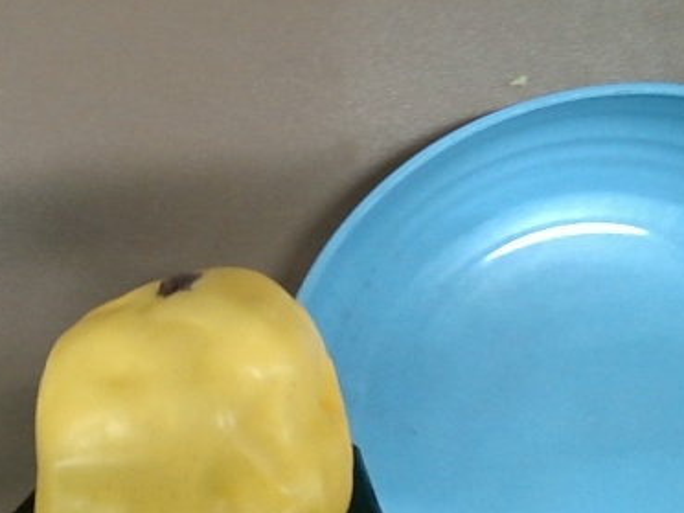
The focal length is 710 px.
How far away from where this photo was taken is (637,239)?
22.3cm

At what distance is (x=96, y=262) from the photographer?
0.723ft

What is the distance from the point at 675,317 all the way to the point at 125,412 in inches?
6.93

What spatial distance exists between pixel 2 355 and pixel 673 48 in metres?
0.229

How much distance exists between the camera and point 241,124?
0.216 m

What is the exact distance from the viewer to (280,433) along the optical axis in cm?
11.7

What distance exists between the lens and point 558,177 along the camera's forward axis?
21.7 centimetres

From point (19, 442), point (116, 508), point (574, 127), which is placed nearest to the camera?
point (116, 508)

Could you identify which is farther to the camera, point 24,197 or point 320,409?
point 24,197

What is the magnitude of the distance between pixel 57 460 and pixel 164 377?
2.1 centimetres

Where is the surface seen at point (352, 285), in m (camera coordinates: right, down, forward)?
(0.002, 0.008, 0.210)

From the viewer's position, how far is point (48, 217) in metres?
0.218

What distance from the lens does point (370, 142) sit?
218 mm

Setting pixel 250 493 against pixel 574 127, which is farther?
pixel 574 127

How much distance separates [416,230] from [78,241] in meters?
0.106

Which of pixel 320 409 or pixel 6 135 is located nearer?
pixel 320 409

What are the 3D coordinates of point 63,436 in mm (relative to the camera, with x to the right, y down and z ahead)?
(-45, 29, 112)

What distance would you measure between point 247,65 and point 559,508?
167mm

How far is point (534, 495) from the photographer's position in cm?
23.1

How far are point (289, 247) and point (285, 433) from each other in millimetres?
110

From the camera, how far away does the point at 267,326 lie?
4.88 inches

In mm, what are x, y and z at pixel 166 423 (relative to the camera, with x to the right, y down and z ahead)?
(-28, 27, 113)

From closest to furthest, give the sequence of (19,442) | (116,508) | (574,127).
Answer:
1. (116,508)
2. (574,127)
3. (19,442)
